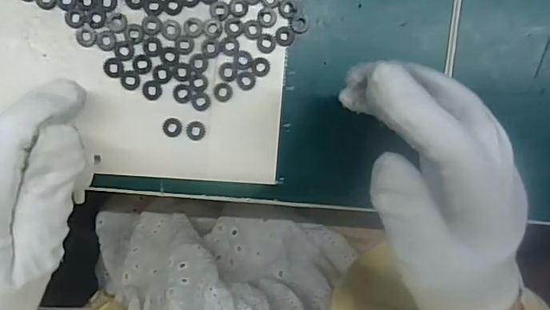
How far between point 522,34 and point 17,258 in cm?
28.8

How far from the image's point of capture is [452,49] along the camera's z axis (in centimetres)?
26.5

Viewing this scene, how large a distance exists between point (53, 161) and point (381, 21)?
18.5 centimetres

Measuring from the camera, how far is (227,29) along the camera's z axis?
25.0cm

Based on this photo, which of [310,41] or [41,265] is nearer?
[41,265]

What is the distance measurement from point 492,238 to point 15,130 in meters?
0.21

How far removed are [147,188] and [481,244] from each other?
0.17 metres

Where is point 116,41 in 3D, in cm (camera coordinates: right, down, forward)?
(-8.4, -6.0, 24.5)

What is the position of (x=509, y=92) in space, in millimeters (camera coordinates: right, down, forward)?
(136, -36, 269)

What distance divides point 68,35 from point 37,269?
0.12 m

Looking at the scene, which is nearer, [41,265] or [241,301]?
[41,265]

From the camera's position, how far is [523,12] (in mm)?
266

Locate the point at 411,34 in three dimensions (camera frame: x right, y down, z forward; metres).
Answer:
(0.077, -0.068, 0.262)

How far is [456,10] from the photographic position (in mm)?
263

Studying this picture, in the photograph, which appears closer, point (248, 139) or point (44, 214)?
point (44, 214)

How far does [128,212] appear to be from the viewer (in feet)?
1.38

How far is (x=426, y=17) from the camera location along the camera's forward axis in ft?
0.86

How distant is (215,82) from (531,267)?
1.10m

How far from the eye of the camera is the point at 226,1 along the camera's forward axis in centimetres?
24.8

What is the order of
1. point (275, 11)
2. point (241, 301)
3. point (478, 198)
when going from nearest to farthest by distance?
1. point (478, 198)
2. point (275, 11)
3. point (241, 301)

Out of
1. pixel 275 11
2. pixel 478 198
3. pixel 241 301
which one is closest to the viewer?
pixel 478 198

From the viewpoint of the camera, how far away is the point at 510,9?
10.44 inches

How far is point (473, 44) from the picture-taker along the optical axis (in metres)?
0.27
